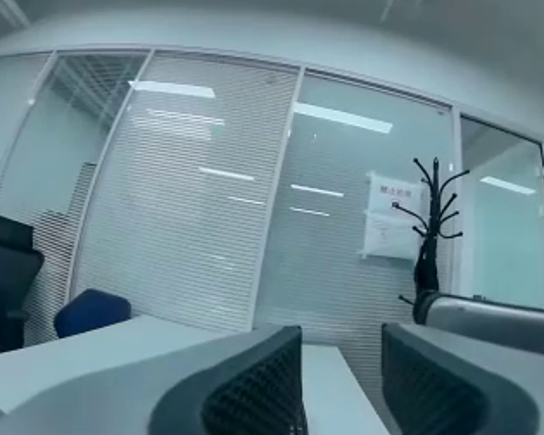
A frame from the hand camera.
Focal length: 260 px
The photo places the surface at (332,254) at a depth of 4.3 feet.
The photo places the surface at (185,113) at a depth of 5.0 feet.
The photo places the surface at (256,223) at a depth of 4.5 feet.
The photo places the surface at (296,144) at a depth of 4.7 feet.
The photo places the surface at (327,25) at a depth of 5.1 feet.
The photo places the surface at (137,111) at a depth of 5.2 feet.
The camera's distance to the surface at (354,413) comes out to 2.0 feet.
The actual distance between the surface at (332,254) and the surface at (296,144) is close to 2.1 feet.
